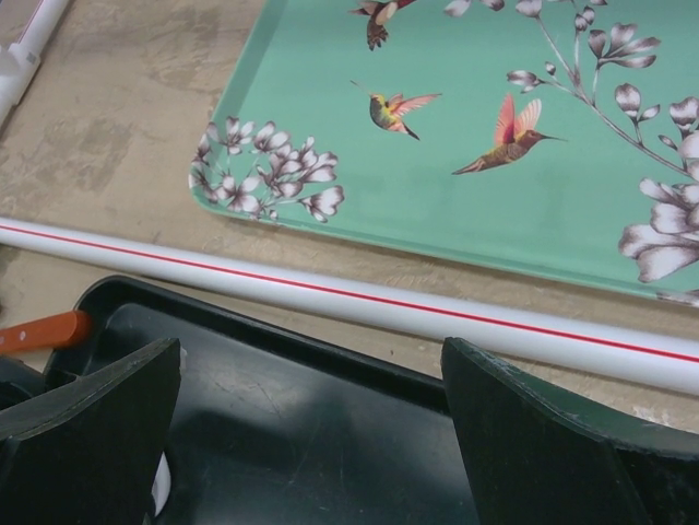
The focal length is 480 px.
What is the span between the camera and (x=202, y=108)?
16.99 inches

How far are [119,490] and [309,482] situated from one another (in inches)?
7.92

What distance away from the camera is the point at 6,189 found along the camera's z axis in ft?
1.604

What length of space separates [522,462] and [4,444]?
0.092 m

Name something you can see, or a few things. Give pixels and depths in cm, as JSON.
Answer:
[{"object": "white PVC pipe", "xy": [335, 295], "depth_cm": 29.0}]

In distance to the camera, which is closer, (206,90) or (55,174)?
(206,90)

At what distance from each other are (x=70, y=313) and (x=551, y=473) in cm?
34.1

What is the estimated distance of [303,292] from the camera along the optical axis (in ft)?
0.979

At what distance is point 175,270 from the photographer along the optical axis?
1.107 ft

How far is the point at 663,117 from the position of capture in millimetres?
291

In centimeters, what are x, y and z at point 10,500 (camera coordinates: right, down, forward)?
(-4.9, 3.4, 6.4)

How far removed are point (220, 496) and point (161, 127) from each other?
32.9cm

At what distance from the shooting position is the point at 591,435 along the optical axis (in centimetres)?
7.5

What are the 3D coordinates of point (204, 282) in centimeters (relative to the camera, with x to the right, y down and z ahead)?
(-10.3, 1.4, 32.9)

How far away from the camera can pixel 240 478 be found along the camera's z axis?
0.294 meters

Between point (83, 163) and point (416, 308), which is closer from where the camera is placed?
point (416, 308)

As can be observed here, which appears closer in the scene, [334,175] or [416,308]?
[416,308]

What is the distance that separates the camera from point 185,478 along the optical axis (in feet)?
1.001
